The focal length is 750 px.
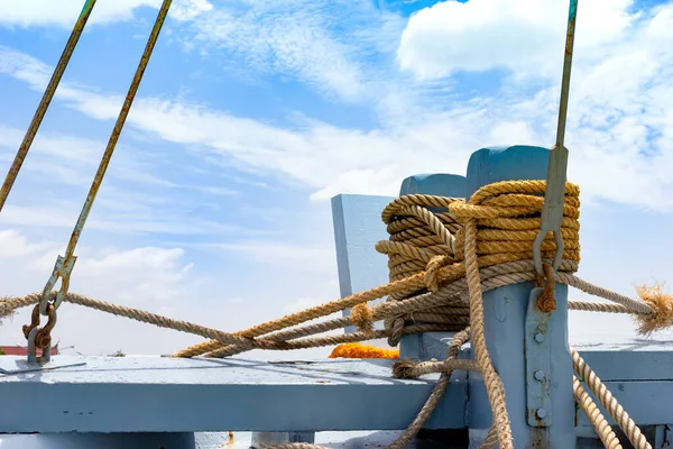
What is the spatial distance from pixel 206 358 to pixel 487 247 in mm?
987

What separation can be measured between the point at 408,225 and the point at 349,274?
2671 mm

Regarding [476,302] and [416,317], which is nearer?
[476,302]

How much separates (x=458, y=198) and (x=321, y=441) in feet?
3.09

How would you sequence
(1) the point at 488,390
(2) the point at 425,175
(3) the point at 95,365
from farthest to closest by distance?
(2) the point at 425,175
(3) the point at 95,365
(1) the point at 488,390

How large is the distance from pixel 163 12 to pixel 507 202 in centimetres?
95

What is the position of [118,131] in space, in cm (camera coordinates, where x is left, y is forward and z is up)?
(54, 186, 23)

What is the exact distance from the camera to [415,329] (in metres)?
2.39

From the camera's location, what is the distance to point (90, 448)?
77.9 inches

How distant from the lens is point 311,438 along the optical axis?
2416 millimetres

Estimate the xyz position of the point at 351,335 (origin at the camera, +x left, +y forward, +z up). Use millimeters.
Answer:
(-52, 2596, -382)

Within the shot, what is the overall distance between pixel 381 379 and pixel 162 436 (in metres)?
0.69

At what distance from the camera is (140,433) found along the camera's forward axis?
215 centimetres

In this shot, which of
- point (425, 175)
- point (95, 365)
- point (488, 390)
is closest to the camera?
point (488, 390)

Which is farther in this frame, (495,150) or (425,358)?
(425,358)

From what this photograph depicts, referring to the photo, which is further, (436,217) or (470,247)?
(436,217)

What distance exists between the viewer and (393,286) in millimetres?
2176

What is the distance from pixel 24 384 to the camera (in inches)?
71.5

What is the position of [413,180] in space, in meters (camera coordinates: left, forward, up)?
(-0.26, 2.54, 0.15)

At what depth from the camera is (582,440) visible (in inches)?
82.2

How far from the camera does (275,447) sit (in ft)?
5.93

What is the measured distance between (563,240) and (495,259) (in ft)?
0.61

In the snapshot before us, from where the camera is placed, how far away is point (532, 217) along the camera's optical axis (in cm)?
184
